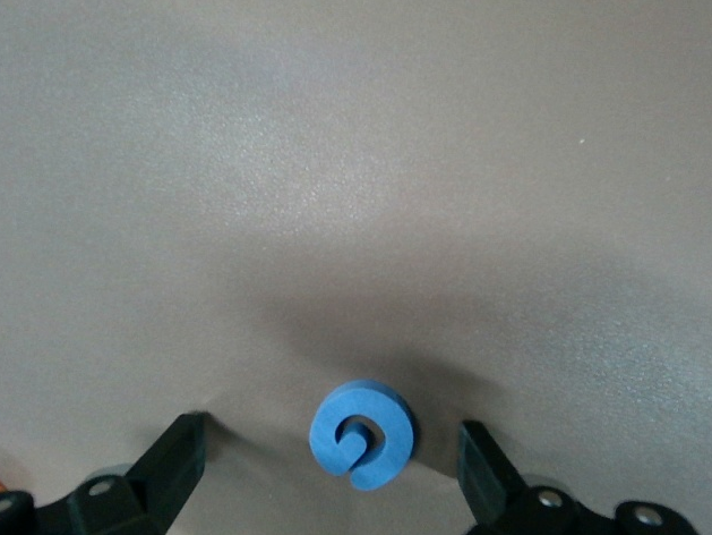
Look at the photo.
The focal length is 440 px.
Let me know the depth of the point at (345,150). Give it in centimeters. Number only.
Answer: 13.7
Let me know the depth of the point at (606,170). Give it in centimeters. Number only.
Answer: 13.2
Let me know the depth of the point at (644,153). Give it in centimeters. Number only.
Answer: 13.1
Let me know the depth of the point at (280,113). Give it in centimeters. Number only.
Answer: 13.8
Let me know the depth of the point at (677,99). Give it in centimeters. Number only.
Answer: 13.0
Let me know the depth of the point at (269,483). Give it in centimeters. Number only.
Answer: 14.7
